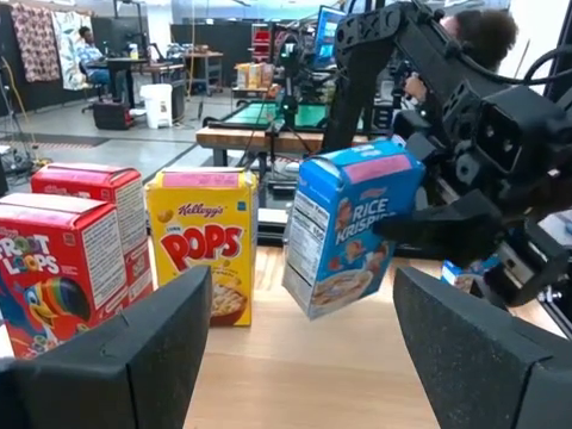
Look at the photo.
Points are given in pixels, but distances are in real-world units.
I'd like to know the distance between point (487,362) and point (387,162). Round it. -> 22 centimetres.
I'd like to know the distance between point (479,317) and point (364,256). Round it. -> 22 centimetres.
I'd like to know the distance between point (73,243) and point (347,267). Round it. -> 19 centimetres.
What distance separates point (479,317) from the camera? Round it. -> 8 centimetres.
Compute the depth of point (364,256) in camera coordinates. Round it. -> 29 centimetres.
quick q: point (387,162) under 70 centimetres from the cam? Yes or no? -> Yes.
